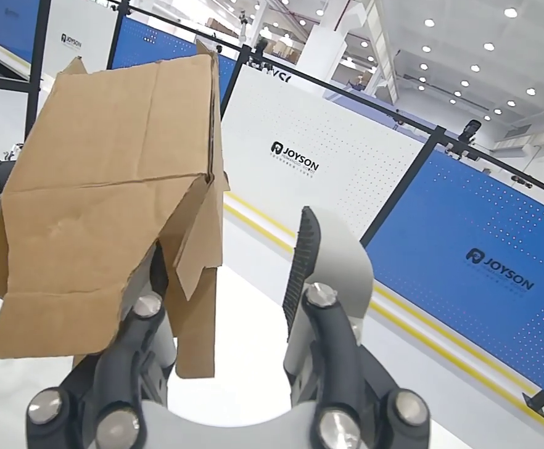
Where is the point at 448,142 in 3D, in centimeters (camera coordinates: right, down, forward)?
(103.5, -48.2, 184.4)

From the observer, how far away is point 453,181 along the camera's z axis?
73.36 inches

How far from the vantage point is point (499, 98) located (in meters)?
5.512

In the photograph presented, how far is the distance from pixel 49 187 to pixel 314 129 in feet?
7.006

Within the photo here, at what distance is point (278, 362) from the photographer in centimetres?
49.3

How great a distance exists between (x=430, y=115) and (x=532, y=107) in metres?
1.644

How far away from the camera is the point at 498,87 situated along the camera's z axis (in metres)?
5.360

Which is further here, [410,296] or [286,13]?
[286,13]

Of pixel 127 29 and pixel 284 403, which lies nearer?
pixel 284 403

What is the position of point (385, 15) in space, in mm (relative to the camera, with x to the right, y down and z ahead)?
(1876, -3464, 4916)

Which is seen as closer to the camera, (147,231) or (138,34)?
(147,231)

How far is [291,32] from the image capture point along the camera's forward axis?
18.104 ft

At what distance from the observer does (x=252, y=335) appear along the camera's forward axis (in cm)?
51.6

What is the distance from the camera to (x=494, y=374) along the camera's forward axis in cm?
196.3

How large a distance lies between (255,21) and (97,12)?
351.2cm

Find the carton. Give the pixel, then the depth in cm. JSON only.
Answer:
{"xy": [102, 186], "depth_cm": 11.6}

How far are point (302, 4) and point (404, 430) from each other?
21.264 ft

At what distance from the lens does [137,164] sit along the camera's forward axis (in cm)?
12.0
